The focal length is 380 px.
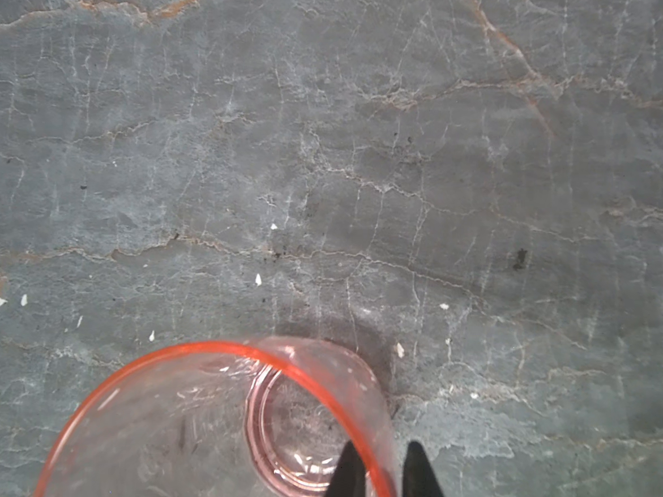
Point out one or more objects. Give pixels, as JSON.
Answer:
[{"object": "short pink glass", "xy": [192, 458]}]

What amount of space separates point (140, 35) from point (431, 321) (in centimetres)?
20.1

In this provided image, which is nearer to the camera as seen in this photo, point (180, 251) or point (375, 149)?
point (375, 149)

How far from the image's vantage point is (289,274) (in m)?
0.182

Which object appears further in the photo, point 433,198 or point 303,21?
point 303,21

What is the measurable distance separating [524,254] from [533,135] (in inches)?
1.99

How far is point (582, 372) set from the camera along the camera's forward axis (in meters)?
0.146

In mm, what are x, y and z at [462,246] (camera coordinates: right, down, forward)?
(59, -1, 162)

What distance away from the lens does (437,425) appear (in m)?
0.159

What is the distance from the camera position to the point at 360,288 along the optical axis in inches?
6.79

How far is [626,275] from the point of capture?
14.4 cm

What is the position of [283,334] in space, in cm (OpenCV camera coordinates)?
(-2.0, 3.6, 18.0)

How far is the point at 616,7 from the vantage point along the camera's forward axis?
0.503ft

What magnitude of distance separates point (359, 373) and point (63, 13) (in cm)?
23.7

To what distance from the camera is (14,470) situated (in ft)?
0.684

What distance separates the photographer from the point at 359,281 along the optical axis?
0.173m

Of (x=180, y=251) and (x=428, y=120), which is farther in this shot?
(x=180, y=251)

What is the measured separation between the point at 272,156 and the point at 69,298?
0.392 ft
